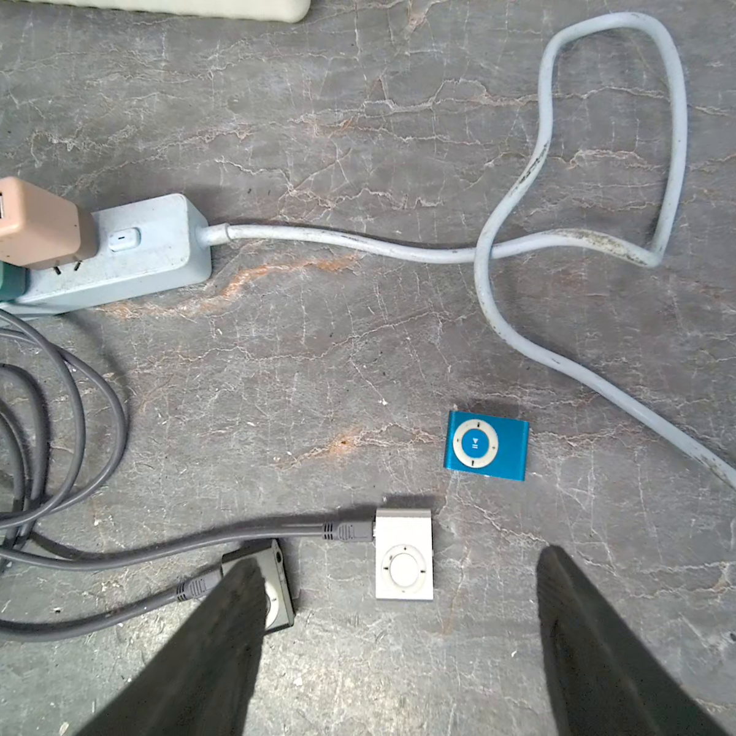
Query: Shove the tan charger away from the power strip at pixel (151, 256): does it go left or right in this picture?
Result: left
Query: One person says the power strip is left of the tan charger in the camera view; another says right. Which word did the correct person use: right or left?
Result: right
